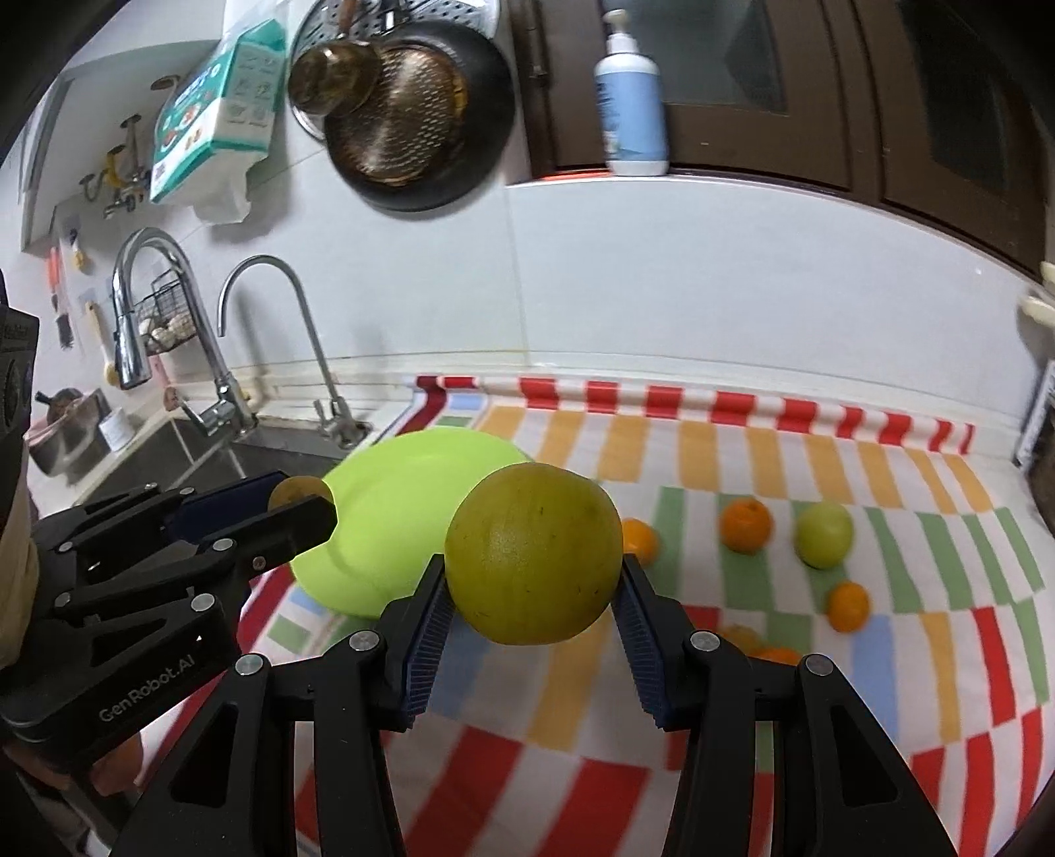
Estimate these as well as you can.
Q: If the camera's axes are x right, y down, z forward, what are the coordinates of the green apple relative to the camera, in cm?
A: (20.0, 5.5, 22.6)
